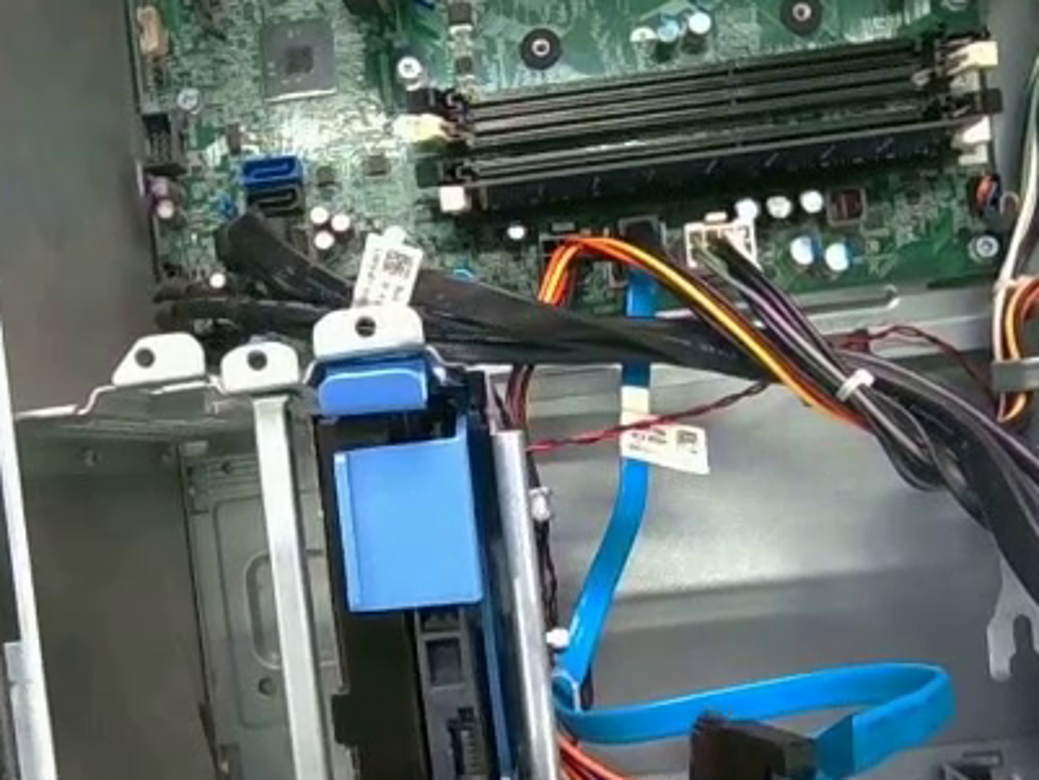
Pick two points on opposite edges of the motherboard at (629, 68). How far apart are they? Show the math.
Actual span: about 23.9 cm
Opposite edges: (136, 68), (985, 68)
Apparent span = 985 - 136 = 849 px
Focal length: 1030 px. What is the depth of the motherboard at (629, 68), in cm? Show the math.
Depth = focal length * actual span / apparent span = 1030 * 23.9 / 849 = 29.0 cm
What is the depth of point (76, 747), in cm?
20.8
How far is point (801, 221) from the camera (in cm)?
29.1
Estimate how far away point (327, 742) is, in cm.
17.0
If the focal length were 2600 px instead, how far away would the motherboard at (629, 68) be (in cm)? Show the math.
Depth = focal length * actual span / apparent span = 2600 * 23.9 / 849 = 73.2 cm
